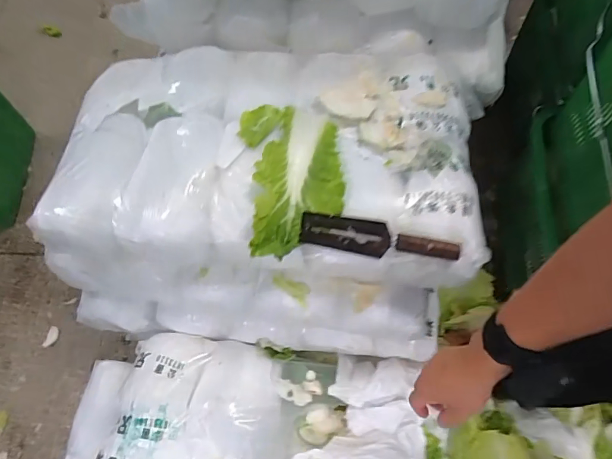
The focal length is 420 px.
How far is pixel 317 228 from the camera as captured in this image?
2.205 ft

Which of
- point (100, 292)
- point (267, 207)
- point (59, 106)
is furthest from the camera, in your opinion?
point (59, 106)

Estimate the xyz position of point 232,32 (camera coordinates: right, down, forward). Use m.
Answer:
(-0.152, -0.408, 0.862)

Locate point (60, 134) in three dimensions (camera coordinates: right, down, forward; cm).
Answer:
(-79.0, -30.6, 132.6)

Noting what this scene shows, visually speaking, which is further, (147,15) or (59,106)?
(59,106)

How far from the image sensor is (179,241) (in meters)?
0.703

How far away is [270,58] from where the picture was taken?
0.825m

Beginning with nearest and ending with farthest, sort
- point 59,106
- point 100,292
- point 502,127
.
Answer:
point 100,292 < point 502,127 < point 59,106

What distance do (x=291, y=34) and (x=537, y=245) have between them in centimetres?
72.4

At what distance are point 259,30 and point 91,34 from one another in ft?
2.913

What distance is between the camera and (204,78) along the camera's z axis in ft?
2.669

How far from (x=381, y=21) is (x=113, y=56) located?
104.7 cm

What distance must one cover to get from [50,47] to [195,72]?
3.035 feet

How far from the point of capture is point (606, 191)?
0.777 meters

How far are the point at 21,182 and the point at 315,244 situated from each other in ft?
3.499

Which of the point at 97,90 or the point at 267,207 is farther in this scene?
the point at 97,90

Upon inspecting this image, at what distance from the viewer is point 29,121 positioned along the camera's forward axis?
1286 mm

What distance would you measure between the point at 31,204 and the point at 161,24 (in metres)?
0.782

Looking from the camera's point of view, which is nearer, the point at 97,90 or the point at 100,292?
the point at 97,90

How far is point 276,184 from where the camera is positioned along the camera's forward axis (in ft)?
2.308

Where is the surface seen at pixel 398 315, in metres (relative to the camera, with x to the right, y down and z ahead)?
(0.168, 0.157, 0.766)

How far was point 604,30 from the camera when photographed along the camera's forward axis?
74.7 cm

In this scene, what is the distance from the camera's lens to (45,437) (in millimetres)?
1055
